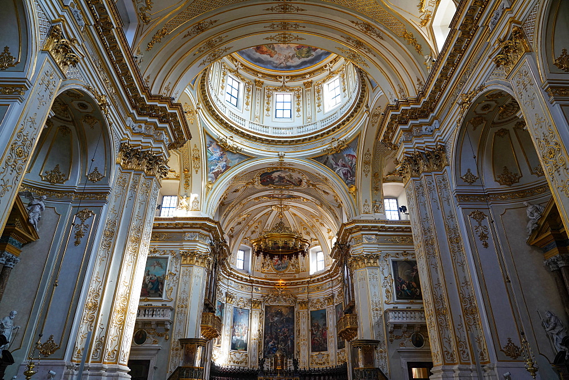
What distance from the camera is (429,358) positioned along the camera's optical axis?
15164 millimetres

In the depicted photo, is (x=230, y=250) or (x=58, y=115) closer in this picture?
(x=58, y=115)

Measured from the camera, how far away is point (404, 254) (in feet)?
57.7

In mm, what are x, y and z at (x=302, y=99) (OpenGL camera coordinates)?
(977, 4948, -21422)

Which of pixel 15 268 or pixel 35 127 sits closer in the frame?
pixel 35 127

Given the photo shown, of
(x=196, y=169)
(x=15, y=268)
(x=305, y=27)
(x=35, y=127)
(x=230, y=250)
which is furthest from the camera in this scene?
(x=230, y=250)

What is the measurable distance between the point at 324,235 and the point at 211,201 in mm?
10550

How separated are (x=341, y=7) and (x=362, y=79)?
17.2 feet

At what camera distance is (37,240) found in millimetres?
8211

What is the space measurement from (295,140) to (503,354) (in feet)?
45.4

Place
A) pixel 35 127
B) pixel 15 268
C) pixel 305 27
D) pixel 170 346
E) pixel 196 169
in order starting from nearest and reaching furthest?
pixel 35 127, pixel 15 268, pixel 305 27, pixel 170 346, pixel 196 169

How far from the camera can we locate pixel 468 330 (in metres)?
7.72

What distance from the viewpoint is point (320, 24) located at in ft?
38.5

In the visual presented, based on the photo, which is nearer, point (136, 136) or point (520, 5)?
point (520, 5)

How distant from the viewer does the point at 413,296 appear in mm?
16562

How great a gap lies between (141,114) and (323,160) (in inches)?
425

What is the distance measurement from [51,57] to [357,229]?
1431 cm

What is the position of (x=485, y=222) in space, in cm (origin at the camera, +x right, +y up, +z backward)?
(440, -70, -862)

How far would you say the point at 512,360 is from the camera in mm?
7156

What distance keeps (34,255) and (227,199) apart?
45.2 feet

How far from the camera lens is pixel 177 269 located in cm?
1712

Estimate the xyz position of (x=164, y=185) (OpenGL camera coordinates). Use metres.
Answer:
(-6.20, 0.22, -20.25)

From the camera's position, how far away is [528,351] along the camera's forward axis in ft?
20.9
